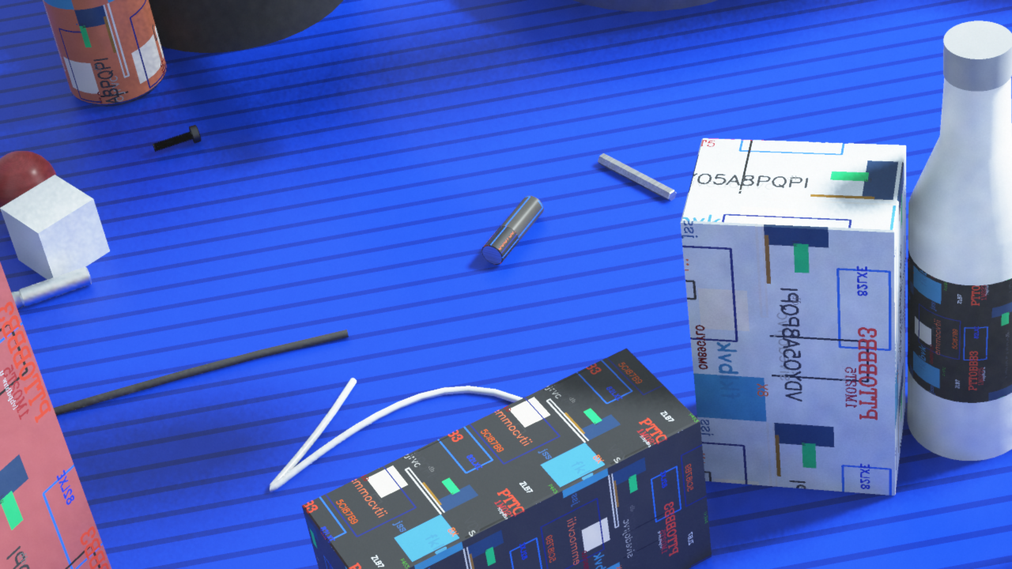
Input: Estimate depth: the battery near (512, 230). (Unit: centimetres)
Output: The battery near (512, 230) sits 118.8 cm from the camera.
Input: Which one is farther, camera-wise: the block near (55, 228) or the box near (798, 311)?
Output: Seen from the camera, of the block near (55, 228) and the box near (798, 311) the further one is the block.
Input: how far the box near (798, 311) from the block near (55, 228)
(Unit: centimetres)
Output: Straight-line distance, the box near (798, 311) to the block near (55, 228): 47.8 cm.
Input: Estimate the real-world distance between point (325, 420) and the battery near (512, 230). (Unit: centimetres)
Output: The distance from point (325, 420) to the battery near (512, 230) is 17.1 cm.
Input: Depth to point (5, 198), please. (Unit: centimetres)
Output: In camera coordinates, point (5, 198) has a depth of 125.0 cm.
